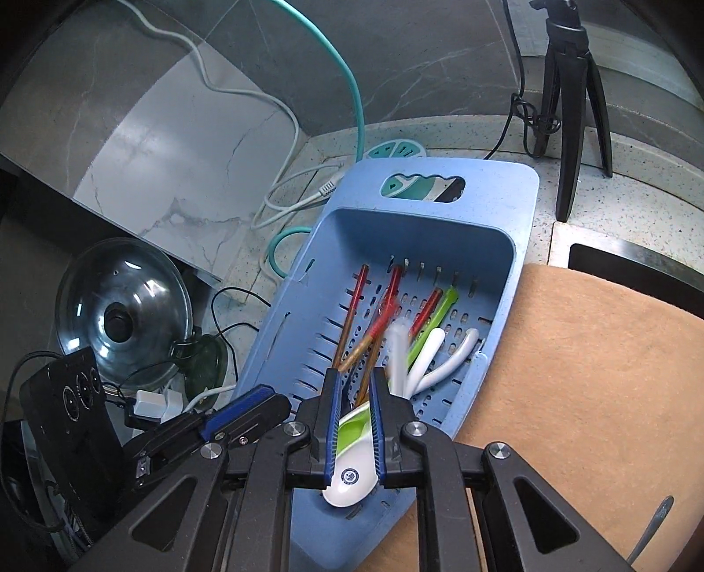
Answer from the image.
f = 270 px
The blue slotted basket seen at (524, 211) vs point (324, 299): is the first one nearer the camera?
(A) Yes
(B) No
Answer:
A
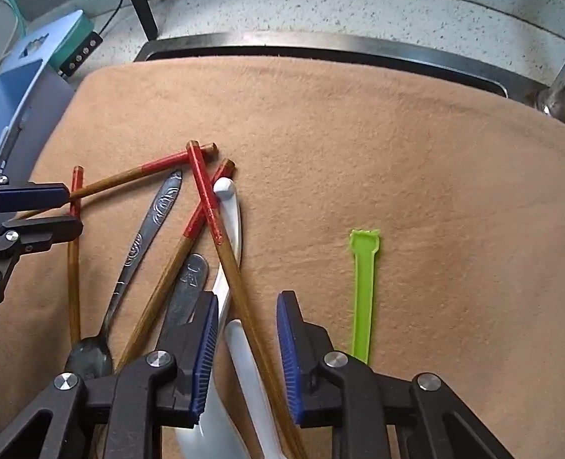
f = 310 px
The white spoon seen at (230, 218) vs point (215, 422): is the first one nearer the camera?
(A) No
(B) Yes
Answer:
A
